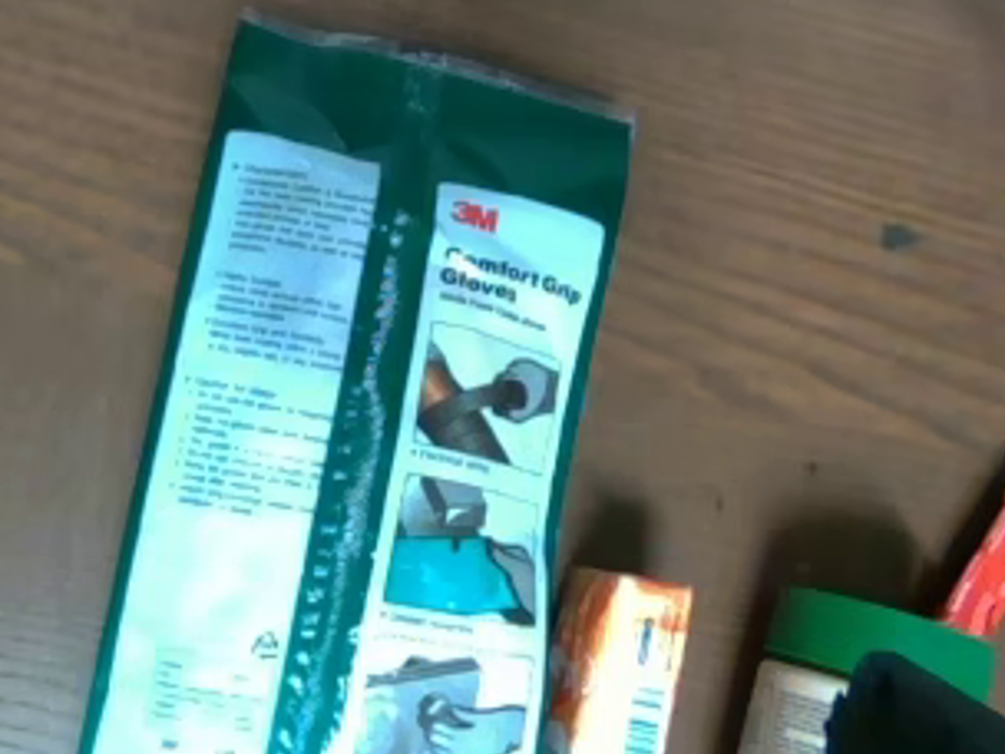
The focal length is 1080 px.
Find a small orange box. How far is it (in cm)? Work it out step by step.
Pixel: (619, 610)
Edge pixels: (554, 694), (671, 716)
Size in pixels = sqrt((671 - 554)**2 + (716 - 694)**2) = 119 px
Actual size ~ 3.5 cm
Distance from the camera = focal length * actual size / size in pixels = 1080 * 3.5 / 119 = 31.8 cm
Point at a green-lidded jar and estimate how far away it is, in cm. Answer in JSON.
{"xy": [834, 629], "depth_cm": 34.7}
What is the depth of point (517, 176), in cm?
35.4
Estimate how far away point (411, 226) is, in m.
0.34
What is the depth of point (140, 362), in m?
0.37
